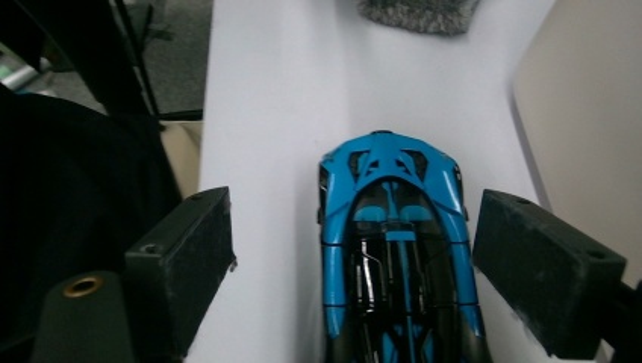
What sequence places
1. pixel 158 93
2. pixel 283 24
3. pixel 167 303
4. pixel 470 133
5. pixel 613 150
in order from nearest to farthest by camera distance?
pixel 167 303, pixel 613 150, pixel 470 133, pixel 283 24, pixel 158 93

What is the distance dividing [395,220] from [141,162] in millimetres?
218

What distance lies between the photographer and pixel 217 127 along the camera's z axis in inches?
7.75

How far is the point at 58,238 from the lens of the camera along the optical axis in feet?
0.69

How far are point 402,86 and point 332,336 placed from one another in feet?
0.48

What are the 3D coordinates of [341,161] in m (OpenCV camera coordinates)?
(0.011, -0.010, 0.159)

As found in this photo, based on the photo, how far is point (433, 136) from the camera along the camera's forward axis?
186 millimetres

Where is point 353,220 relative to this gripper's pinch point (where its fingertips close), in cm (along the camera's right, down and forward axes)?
(0.6, 0.8, 3.0)

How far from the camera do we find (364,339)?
12.1cm

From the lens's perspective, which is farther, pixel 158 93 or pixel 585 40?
pixel 158 93

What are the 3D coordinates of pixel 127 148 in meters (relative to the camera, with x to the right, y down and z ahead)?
(-0.158, -0.028, 0.269)

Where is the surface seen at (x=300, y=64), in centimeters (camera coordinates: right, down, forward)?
(-1.2, -7.7, 21.3)

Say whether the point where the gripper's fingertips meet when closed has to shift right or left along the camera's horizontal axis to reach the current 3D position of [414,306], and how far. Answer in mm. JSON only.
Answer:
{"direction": "right", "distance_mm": 26}

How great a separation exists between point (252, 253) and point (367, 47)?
5.89 inches

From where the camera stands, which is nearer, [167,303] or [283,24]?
[167,303]

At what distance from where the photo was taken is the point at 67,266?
0.21 meters

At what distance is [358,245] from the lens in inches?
5.32

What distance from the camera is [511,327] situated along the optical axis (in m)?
0.14

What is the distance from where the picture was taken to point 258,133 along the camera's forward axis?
19.3 centimetres

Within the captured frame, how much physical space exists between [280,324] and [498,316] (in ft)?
0.32

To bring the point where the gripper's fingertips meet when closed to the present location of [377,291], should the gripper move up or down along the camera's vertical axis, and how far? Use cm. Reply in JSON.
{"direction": "down", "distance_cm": 3.3}

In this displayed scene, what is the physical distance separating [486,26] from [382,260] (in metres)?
0.18

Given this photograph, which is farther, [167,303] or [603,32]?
[603,32]

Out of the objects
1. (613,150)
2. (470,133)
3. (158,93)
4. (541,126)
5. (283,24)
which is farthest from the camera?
(158,93)

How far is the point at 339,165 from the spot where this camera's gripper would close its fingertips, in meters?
0.05

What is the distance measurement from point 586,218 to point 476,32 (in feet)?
0.46

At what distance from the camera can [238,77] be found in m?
0.21
